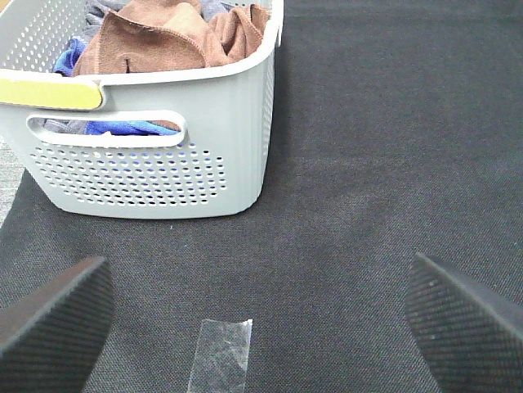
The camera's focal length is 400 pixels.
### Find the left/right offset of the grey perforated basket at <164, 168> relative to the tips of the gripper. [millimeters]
Left 80 mm

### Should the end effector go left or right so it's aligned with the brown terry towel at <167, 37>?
Left

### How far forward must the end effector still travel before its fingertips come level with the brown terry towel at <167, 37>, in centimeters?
About 36.8 cm

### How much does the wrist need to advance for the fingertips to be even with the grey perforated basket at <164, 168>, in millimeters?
About 232 mm

